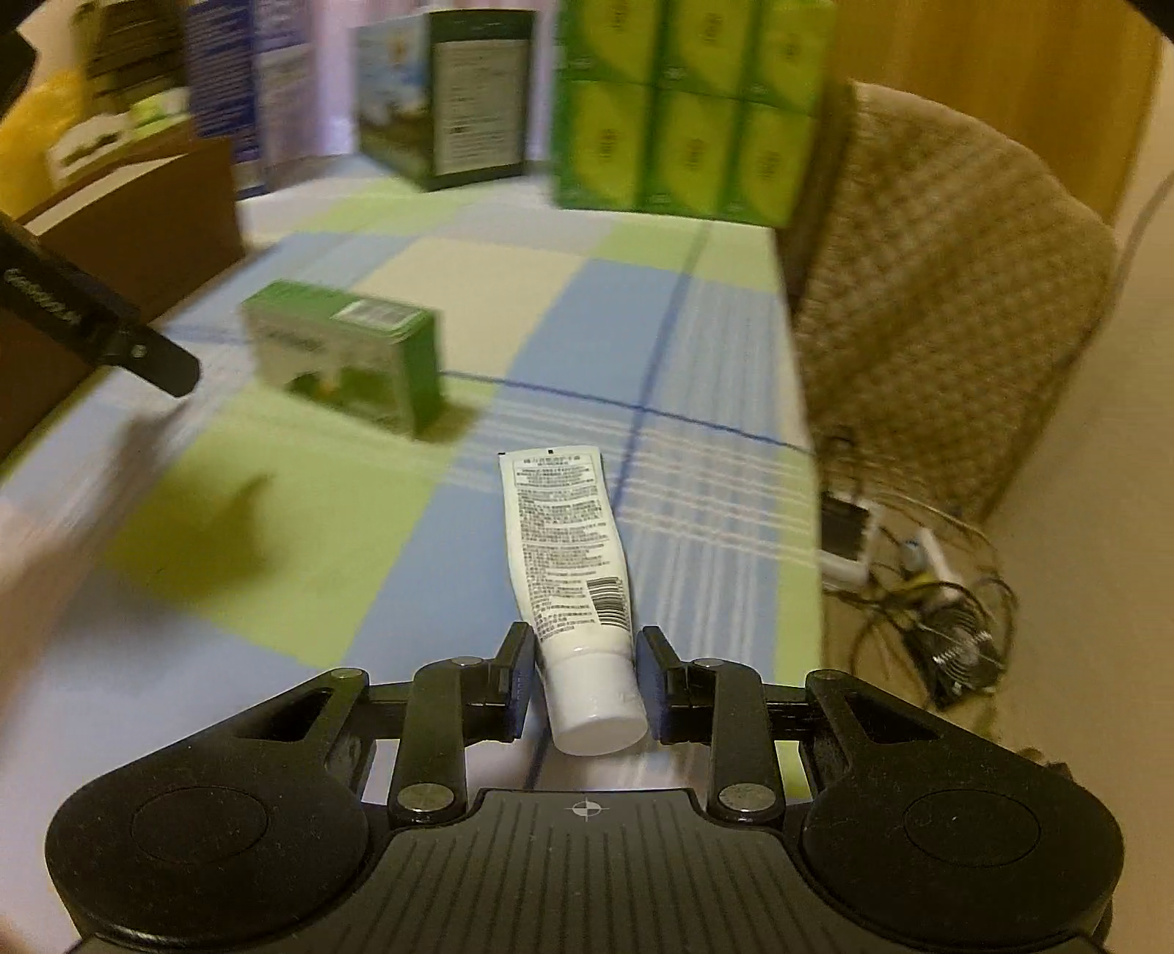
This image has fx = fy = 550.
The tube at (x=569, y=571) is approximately 0.031 m in width.
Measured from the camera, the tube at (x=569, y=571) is 0.159 m away.
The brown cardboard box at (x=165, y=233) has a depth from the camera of 0.294 m.
